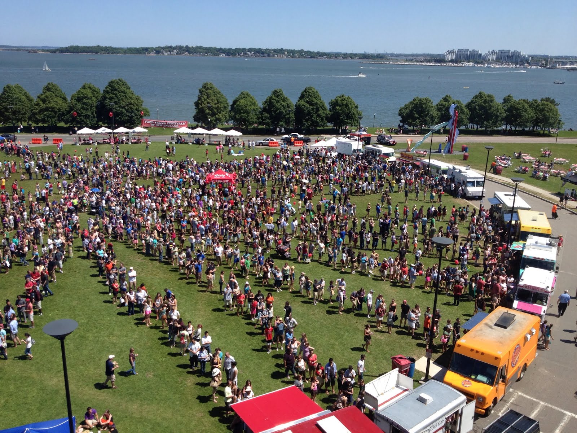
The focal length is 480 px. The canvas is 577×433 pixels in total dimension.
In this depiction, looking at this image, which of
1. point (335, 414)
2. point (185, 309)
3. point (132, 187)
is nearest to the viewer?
point (335, 414)

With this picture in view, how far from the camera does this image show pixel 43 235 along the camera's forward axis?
2725 centimetres

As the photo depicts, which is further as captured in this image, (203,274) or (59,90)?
(59,90)

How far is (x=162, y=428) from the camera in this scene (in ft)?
43.0

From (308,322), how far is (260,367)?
361cm

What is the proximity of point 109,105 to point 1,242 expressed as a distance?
44.2 metres

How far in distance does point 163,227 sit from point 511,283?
17535mm

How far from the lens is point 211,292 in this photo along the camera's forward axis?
21.3 metres

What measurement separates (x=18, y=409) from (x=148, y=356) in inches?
159

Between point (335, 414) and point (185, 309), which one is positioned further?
point (185, 309)

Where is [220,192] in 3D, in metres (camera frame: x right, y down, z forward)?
(-4.75, -1.71, 33.97)

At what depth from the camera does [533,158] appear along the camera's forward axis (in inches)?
2156

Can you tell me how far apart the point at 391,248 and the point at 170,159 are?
2464 centimetres

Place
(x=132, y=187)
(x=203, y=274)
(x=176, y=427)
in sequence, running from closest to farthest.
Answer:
(x=176, y=427) → (x=203, y=274) → (x=132, y=187)

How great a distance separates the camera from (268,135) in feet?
219

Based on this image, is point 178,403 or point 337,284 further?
point 337,284

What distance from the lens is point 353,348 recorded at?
1742 cm

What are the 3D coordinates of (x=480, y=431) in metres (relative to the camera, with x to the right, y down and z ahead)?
(5.33, 5.96, 13.43)

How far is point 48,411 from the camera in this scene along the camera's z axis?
13.5 m

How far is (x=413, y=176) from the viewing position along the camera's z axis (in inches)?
1521

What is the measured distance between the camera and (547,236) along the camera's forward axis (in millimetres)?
25625

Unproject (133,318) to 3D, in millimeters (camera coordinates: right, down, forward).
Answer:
(-6024, 3967, 18781)

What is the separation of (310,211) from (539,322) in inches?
634
